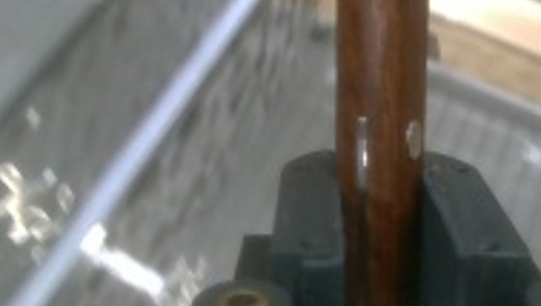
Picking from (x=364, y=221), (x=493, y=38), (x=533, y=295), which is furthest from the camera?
(x=493, y=38)

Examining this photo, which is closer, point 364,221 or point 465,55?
point 364,221

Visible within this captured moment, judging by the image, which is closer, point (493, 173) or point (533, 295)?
point (533, 295)

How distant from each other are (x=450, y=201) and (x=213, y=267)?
0.164 m

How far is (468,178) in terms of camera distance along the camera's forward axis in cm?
8.9

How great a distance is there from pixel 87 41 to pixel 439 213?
15.2 cm

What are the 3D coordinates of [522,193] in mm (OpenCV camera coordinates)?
(107, 17, 256)

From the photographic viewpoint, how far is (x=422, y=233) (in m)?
0.088

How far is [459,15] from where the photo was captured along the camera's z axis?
0.850 feet

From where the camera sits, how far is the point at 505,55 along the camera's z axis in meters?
0.263

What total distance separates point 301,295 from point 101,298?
175 millimetres

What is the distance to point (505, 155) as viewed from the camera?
265 millimetres

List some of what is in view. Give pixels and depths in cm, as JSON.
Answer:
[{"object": "wooden-handled utensil", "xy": [382, 30], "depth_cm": 8.3}]

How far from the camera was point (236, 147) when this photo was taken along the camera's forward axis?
238 millimetres

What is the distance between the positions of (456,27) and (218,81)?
122mm

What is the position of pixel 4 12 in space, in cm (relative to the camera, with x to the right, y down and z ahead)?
(-12.0, -6.3, 29.2)

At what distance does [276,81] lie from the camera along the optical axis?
25.5 centimetres

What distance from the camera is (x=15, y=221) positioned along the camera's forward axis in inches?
8.15
